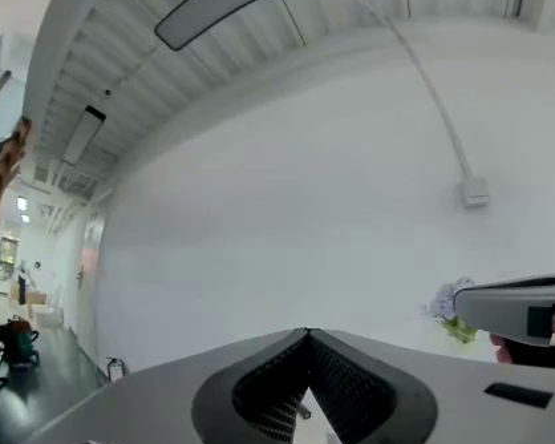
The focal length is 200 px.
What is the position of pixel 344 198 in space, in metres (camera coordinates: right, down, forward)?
(0.237, -0.085, 0.685)

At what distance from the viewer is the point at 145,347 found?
1088 mm

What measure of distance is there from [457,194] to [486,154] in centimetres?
20.3

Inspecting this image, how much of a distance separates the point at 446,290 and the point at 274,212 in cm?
65.2

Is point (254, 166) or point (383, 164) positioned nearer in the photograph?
point (383, 164)

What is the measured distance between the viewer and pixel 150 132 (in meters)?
1.934

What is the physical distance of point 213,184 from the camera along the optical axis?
3.550 ft

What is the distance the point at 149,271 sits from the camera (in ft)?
3.999

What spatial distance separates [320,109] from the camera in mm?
856

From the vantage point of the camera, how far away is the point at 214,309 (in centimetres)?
85.7

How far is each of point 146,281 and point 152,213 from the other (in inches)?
18.82

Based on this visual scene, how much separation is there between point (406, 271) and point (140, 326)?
1.584 meters

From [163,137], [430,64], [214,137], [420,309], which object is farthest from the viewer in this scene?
[163,137]

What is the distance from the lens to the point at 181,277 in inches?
40.40

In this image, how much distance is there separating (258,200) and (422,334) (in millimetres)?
794

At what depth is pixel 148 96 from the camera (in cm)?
148.6

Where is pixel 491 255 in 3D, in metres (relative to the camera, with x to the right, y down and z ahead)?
(0.622, 0.097, 0.388)

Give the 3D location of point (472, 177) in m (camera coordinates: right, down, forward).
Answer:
(0.588, -0.145, 0.440)

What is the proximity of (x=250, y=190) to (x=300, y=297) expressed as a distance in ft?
1.714

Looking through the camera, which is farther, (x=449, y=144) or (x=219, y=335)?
(x=219, y=335)

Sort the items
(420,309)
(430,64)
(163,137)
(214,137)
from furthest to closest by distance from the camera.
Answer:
(163,137), (214,137), (430,64), (420,309)

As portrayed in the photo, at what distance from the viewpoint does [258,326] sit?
2.380ft
